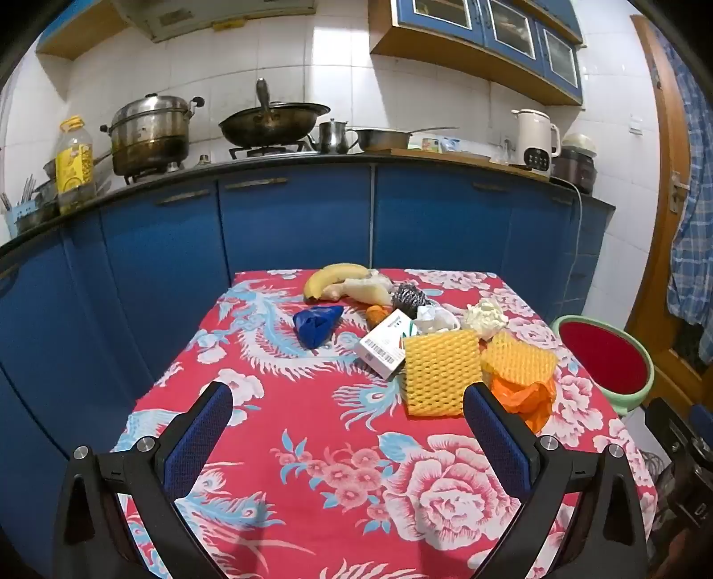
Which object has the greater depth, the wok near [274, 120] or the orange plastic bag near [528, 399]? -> wok
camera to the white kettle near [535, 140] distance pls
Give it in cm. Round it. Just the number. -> 73
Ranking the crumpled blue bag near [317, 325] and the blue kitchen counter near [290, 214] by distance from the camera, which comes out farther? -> blue kitchen counter
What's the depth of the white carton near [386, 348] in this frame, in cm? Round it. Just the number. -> 30
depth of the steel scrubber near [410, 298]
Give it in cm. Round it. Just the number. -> 36
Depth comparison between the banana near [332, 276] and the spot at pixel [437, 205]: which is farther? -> spot at pixel [437, 205]
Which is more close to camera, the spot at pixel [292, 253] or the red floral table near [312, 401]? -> red floral table near [312, 401]
